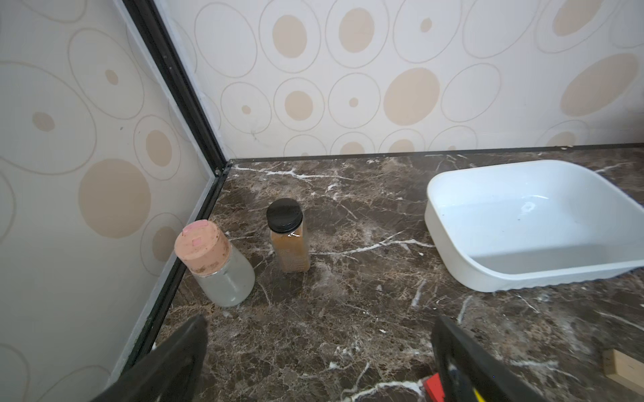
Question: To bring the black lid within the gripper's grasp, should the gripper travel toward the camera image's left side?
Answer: yes

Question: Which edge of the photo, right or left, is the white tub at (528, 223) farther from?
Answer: left

